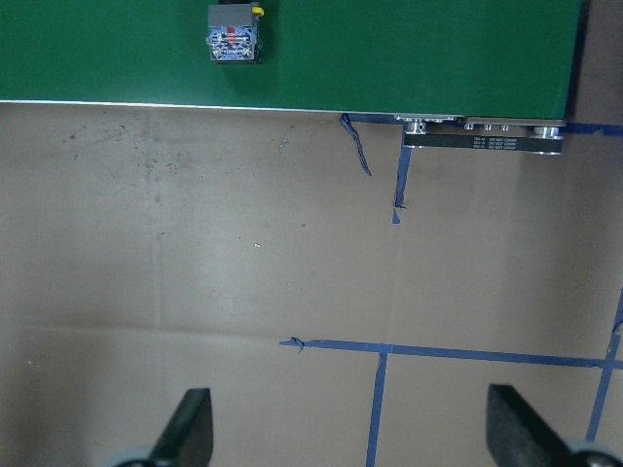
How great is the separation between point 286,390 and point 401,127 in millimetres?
306

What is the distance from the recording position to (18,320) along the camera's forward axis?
501 mm

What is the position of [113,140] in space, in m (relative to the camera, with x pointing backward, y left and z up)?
(-0.449, 0.198, 0.092)

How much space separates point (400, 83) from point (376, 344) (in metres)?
0.271

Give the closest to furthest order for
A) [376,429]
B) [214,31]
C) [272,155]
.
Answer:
[214,31] → [272,155] → [376,429]

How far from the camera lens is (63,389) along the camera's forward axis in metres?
0.519

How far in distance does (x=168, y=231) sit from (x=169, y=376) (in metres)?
0.167

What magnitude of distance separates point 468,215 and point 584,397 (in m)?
0.242

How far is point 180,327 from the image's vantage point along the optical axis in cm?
49.3

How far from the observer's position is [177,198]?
1.507 ft

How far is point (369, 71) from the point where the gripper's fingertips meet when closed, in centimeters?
26.9

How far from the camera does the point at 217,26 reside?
13.45 inches

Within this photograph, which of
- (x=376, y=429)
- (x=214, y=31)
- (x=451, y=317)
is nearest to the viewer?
(x=214, y=31)

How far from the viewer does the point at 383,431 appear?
50.9 cm

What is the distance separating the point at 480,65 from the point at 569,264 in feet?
0.757

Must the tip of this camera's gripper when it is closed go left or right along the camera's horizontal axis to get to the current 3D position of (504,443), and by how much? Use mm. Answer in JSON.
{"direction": "right", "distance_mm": 44}

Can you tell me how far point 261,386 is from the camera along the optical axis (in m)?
0.504

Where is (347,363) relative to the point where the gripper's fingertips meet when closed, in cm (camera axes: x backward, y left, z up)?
(-33.2, -2.5, -8.3)

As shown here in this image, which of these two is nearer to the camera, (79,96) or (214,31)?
(214,31)

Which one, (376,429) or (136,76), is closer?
(136,76)

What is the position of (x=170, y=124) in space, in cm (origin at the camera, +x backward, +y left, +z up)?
(-44.2, 13.9, 10.7)

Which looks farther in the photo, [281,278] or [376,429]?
[376,429]

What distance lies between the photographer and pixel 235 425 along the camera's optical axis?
1.698 ft

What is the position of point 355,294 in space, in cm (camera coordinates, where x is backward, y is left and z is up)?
(-47.3, -4.4, -6.4)

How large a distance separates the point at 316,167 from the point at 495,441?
336 millimetres

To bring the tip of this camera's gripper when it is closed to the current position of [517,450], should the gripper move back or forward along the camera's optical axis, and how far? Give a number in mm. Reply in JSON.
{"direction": "back", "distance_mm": 37}

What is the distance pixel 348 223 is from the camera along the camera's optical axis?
0.456m
